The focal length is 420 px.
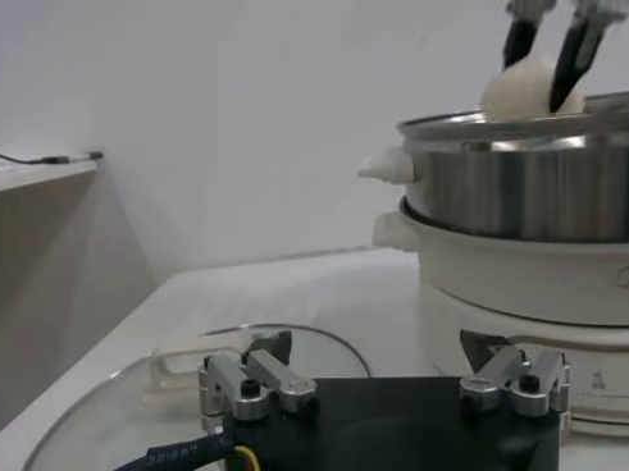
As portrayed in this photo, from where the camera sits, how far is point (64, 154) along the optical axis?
0.740 meters

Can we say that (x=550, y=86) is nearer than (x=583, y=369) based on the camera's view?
No

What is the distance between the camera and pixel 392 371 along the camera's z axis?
390 mm

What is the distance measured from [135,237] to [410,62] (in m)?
0.550

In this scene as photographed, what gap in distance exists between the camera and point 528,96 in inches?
11.78

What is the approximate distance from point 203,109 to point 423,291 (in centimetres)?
49.0

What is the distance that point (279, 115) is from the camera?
2.238 ft

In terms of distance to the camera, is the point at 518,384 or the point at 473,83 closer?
the point at 518,384

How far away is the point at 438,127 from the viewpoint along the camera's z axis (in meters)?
0.284

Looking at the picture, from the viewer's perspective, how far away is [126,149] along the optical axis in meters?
0.725

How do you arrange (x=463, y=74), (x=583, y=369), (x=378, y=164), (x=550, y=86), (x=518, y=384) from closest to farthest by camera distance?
(x=518, y=384)
(x=583, y=369)
(x=550, y=86)
(x=378, y=164)
(x=463, y=74)

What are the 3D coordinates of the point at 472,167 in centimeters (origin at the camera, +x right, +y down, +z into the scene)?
(10.3, -4.5, 26.6)

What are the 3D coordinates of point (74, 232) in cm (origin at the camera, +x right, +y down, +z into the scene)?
(-41.8, -0.5, 77.8)

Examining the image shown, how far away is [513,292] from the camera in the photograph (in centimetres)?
27.0

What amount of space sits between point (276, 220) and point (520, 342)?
515 millimetres

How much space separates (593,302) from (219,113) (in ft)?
1.975

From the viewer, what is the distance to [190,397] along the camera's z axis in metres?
0.367

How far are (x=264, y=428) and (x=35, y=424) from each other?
36.5 cm

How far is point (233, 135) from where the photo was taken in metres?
0.699

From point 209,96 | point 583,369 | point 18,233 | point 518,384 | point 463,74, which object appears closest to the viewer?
point 518,384

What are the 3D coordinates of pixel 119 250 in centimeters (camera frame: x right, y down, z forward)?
(-34.3, 2.6, 78.1)

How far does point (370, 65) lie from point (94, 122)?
45.6cm

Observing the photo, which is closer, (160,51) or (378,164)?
(378,164)
